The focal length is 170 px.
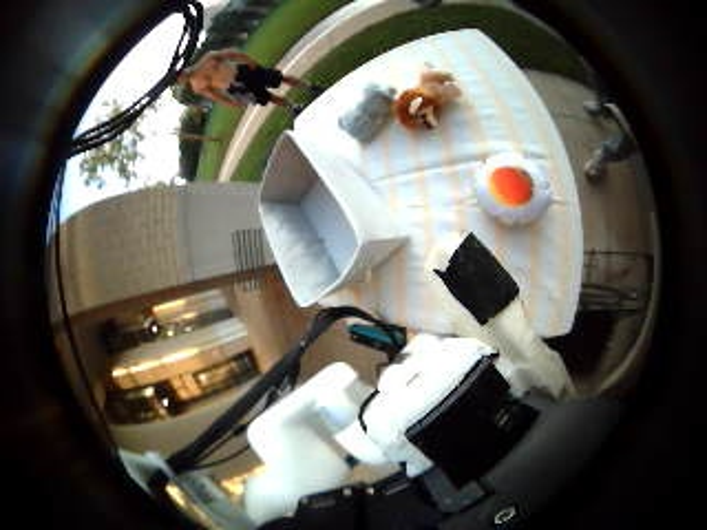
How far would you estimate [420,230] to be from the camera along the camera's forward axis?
1.022ft

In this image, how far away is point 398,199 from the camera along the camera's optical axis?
330 mm

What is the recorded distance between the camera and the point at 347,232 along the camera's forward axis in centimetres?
42.0

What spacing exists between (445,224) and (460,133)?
0.577 feet

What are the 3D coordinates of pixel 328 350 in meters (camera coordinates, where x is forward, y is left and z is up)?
(1.988, 0.301, -1.140)

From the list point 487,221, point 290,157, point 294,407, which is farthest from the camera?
point 290,157

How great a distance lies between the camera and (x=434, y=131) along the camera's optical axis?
0.825 feet

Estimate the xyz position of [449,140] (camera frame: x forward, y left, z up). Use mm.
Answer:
(238, -180, 222)

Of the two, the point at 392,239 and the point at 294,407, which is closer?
the point at 294,407

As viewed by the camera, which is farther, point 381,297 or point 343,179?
point 381,297

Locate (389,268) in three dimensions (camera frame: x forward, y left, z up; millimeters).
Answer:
(371, -85, -17)

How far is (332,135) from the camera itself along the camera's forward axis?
415 mm

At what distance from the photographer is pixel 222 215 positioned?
1145mm

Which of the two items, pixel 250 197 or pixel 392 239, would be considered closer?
pixel 392 239

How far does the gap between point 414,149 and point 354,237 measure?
23.7 cm

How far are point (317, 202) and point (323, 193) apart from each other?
39 millimetres

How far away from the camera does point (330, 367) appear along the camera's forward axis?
23.6 centimetres

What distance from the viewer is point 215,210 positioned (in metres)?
1.098

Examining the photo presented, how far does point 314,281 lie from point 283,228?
0.171 metres

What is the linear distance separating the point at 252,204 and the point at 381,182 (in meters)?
1.423

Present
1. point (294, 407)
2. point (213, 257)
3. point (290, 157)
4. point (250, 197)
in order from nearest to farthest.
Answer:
point (294, 407), point (290, 157), point (213, 257), point (250, 197)

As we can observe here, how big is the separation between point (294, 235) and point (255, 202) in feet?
4.130

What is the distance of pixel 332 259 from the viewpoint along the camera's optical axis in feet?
1.537
